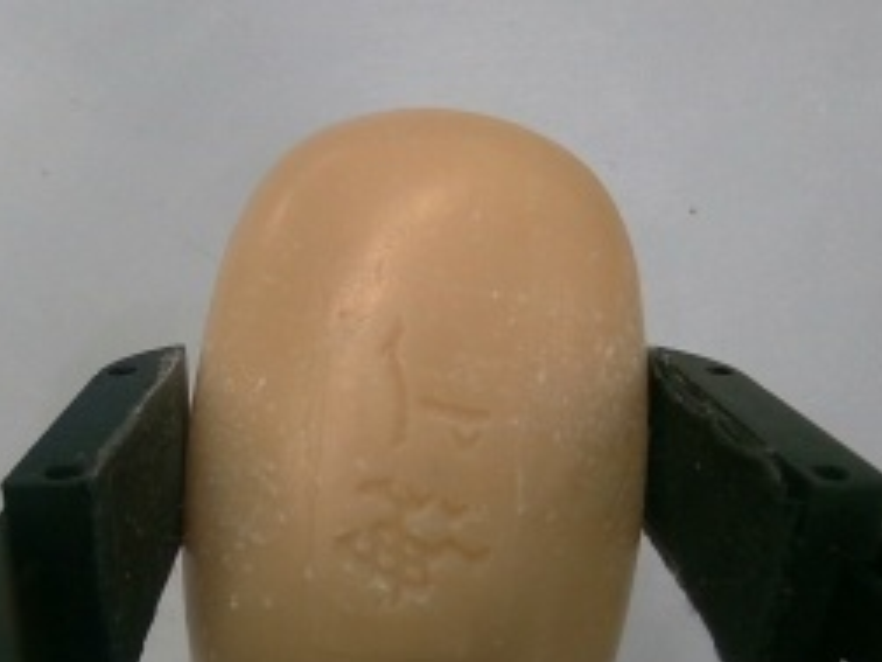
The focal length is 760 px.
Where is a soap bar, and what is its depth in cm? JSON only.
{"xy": [411, 499], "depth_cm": 7.8}
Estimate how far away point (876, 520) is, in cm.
7.0
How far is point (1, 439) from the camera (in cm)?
16.1
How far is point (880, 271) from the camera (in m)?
0.165
